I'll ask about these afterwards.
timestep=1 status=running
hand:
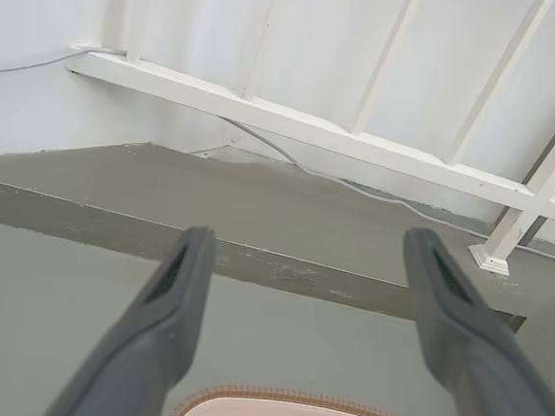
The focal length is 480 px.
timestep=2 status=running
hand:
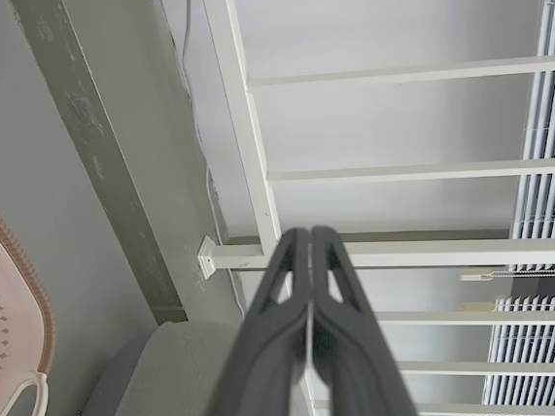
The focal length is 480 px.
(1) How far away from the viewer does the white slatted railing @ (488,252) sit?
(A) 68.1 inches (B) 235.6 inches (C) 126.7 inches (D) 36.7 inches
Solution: D
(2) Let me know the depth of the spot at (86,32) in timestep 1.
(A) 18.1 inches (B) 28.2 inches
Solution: B
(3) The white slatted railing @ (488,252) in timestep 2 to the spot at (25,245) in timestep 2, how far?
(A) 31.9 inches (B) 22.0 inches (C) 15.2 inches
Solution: A
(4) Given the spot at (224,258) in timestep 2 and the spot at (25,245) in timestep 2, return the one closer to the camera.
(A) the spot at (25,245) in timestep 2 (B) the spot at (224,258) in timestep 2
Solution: A
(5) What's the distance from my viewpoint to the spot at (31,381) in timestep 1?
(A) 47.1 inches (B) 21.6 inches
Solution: B
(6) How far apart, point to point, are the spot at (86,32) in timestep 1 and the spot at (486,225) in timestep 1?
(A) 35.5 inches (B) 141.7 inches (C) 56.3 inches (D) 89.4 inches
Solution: A
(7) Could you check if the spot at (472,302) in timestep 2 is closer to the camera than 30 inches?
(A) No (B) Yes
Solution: A
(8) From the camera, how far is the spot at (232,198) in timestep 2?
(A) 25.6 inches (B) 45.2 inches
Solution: B
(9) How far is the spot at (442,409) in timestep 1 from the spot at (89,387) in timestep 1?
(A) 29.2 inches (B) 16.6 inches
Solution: A
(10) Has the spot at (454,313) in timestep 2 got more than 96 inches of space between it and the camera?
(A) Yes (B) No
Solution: B
